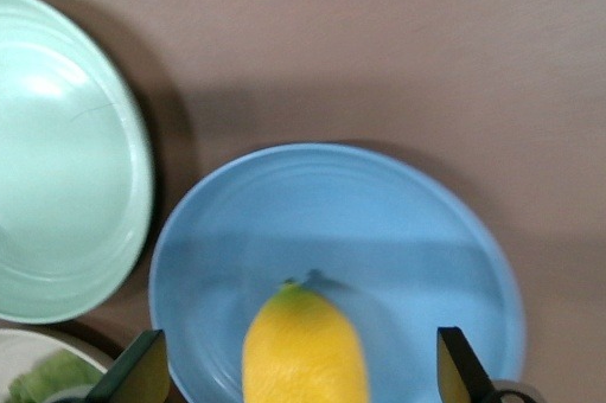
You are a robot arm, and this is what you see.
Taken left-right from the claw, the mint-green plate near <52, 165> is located 6.4 inches left.
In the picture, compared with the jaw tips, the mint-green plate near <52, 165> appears higher.
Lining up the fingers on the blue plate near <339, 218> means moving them 0.6 inches right and 0.9 inches up.
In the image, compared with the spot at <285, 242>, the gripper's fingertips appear lower.
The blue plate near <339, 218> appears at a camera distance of 9.6 inches.
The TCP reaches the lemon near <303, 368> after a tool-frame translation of 0.1 inches left, 1.5 inches down and 1.7 inches forward.
